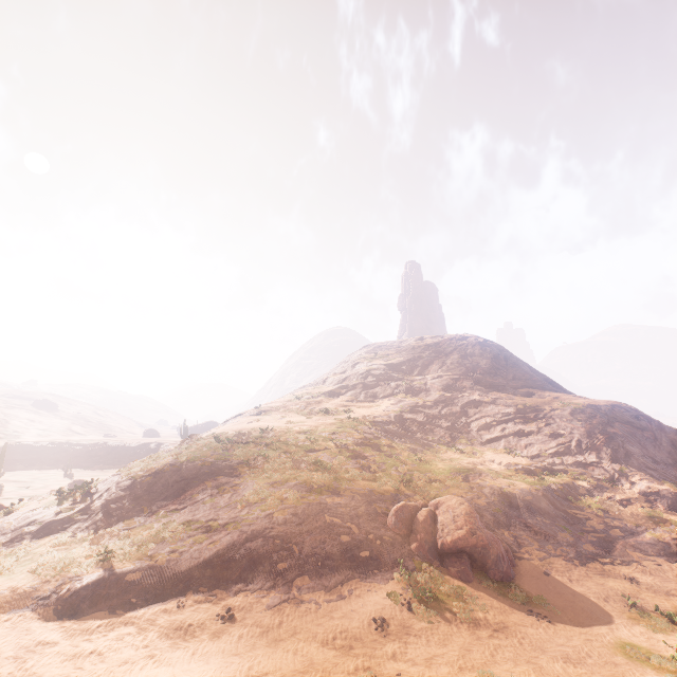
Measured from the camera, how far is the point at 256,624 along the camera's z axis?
11773mm

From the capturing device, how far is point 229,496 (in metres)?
18.4

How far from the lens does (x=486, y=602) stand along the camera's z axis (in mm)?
13375

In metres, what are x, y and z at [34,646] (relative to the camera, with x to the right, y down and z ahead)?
(-9.52, 9.66, 10.60)

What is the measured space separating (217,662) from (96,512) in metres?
11.5

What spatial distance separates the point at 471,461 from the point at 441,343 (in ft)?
109

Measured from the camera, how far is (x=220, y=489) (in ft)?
62.2

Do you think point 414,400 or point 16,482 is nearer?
point 414,400

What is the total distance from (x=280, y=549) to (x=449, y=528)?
25.7 feet

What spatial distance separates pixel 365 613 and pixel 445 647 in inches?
113

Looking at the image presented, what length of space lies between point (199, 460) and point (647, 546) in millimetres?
26164

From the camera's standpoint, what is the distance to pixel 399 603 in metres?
12.9

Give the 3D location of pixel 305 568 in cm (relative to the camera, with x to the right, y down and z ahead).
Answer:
(-139, 962, 1416)

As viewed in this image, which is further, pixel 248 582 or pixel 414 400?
pixel 414 400

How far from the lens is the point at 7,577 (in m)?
13.5

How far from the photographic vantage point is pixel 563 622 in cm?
1255

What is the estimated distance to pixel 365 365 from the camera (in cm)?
5241

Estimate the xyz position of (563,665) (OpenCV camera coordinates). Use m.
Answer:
(6.86, 10.00, 10.34)

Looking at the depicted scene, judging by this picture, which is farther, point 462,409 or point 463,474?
point 462,409

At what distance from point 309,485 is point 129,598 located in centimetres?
903

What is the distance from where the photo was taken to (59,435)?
229ft

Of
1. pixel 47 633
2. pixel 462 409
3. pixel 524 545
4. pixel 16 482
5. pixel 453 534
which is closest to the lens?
pixel 47 633

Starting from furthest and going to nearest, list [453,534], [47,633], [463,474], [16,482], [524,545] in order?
1. [16,482]
2. [463,474]
3. [524,545]
4. [453,534]
5. [47,633]
